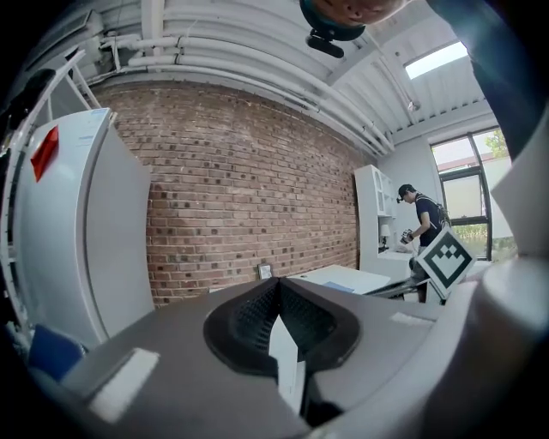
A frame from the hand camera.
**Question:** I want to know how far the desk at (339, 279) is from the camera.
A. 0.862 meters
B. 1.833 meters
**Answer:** A

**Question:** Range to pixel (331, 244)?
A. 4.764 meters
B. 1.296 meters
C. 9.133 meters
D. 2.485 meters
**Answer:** B

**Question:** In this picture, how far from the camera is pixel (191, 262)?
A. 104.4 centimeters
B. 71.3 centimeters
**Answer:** B

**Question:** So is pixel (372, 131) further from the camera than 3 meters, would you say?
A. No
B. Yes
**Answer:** A

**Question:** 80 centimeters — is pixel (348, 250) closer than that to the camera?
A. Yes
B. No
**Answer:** B

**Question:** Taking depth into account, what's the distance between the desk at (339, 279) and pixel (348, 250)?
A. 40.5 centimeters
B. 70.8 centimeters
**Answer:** B

